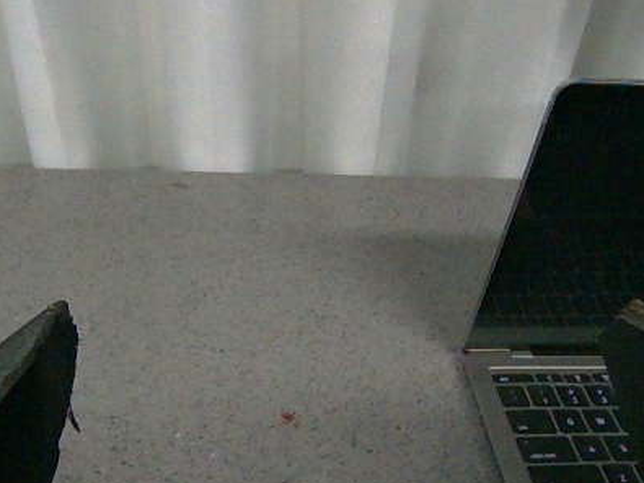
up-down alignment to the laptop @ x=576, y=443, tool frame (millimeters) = down 246
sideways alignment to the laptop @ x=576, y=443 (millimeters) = right 163
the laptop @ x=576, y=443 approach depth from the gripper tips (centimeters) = 17.4
